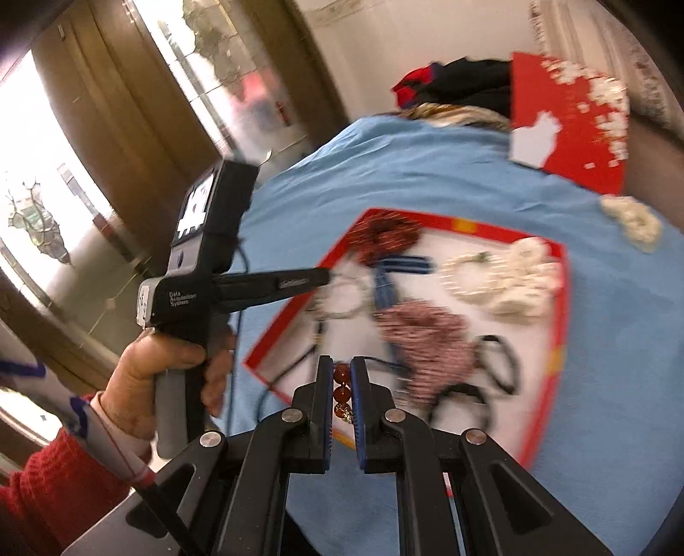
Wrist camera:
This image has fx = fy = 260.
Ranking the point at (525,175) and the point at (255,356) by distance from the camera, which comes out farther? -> The point at (525,175).
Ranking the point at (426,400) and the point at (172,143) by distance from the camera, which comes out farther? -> The point at (172,143).
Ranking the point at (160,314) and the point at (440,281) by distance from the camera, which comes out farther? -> The point at (440,281).
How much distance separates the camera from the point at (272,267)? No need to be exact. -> About 38 cm.
